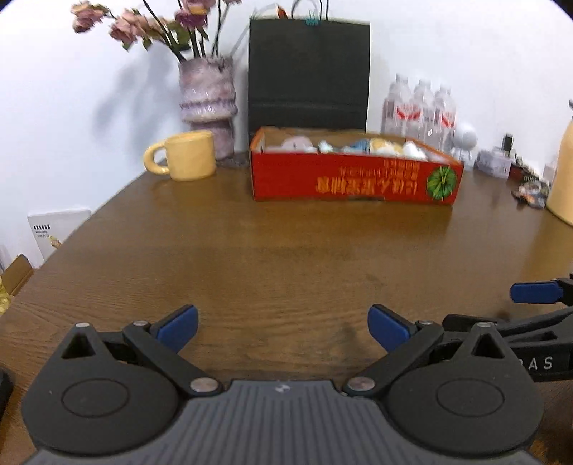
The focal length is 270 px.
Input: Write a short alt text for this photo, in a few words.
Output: Gripper over a table with assorted items
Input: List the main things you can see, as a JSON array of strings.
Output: ["wooden table", "red box", "yellow mug", "vase of flowers", "black panel", "clear bottles", "black gripper"]
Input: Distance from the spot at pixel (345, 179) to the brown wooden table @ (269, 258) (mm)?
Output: Roughly 170 millimetres
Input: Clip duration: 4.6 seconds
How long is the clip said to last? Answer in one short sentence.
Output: The clip lasts 4.6 seconds.
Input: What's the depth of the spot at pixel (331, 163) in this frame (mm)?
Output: Roughly 337 millimetres
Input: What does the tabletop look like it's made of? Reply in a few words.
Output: Dark brown wood
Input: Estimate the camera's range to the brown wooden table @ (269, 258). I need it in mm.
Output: Roughly 253 millimetres
